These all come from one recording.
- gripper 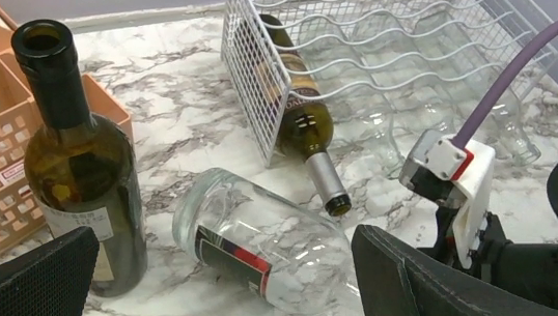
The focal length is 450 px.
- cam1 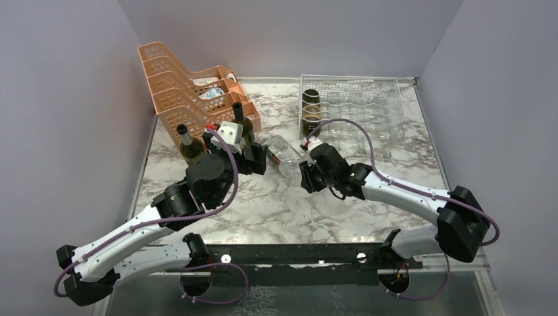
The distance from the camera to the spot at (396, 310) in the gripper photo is 0.112 metres.
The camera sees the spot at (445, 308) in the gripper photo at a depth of 0.086 metres.
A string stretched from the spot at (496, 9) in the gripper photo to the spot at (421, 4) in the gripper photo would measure 0.152 metres.
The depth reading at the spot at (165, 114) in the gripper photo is 0.577 metres.
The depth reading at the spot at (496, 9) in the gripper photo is 0.871 metres.
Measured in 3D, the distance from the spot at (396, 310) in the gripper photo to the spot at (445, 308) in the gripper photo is 0.027 metres.
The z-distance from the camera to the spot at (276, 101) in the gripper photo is 0.475 metres.
